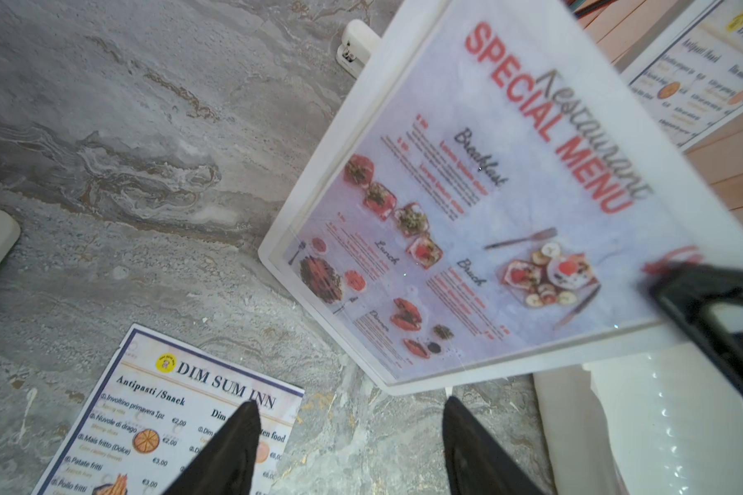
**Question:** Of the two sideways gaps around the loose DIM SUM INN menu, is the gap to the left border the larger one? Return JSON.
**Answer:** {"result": "no"}

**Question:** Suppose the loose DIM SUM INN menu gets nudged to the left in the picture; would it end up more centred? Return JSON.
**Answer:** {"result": "no"}

